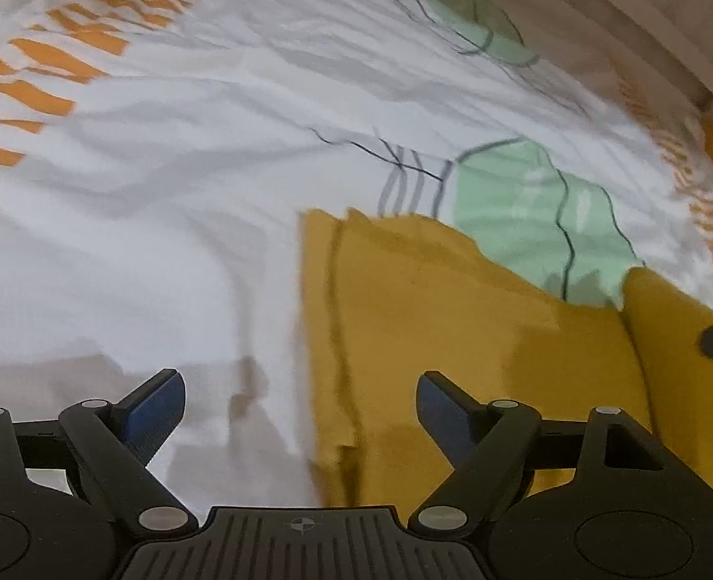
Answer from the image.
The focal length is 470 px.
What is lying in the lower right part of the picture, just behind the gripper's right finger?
A mustard-yellow piece of fabric, possibly a garment

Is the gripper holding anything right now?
No, its fingers are open and nothing is gripped between them.

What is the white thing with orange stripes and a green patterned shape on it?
A printed sheet or bed cover

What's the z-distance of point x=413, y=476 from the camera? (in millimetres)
Around 195 millimeters.

